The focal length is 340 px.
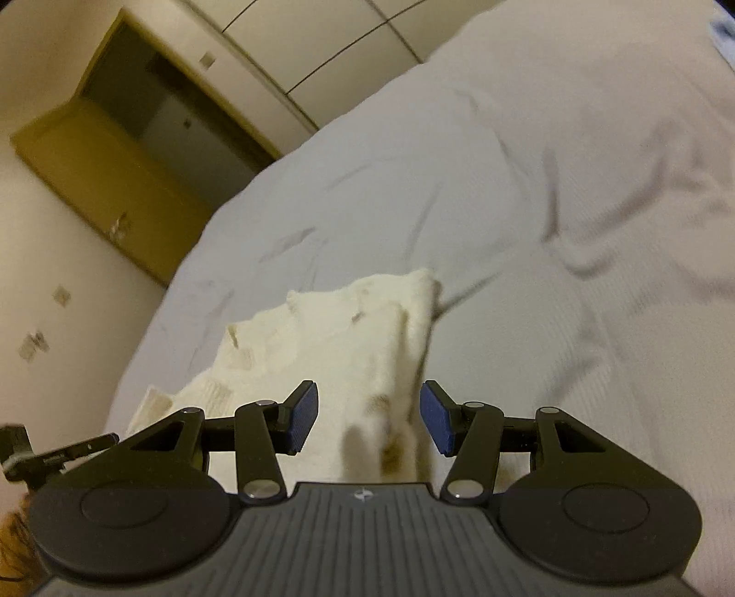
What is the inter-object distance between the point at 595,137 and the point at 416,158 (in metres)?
0.236

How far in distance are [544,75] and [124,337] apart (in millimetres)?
1946

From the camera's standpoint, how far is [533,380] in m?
0.160

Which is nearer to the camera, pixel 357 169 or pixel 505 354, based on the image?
pixel 505 354

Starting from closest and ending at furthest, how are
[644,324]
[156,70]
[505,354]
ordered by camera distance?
[644,324]
[505,354]
[156,70]

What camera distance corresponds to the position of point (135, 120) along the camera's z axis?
2170 mm

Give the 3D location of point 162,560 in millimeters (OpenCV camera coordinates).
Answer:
(-31, 37, 34)

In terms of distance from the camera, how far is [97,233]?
1.430 meters

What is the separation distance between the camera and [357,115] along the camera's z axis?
0.738m

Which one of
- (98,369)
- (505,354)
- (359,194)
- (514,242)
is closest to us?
(505,354)

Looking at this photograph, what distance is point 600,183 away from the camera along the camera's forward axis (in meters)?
0.179

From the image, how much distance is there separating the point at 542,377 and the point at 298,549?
0.508 ft

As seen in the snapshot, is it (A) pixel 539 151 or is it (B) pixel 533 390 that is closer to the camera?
(B) pixel 533 390

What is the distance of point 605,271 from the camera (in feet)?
0.526

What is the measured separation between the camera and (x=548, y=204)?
21.1 cm

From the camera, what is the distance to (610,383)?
12.9 cm

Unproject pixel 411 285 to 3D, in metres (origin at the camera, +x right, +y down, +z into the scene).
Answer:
(0.036, -0.024, 0.262)

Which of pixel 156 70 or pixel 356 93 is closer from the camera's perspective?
pixel 356 93

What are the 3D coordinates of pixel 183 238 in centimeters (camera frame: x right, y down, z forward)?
(-111.2, -47.8, 181.4)

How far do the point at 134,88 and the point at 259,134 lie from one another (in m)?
1.820

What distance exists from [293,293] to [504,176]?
270mm

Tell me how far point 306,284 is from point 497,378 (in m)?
0.270

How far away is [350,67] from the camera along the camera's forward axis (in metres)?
1.394
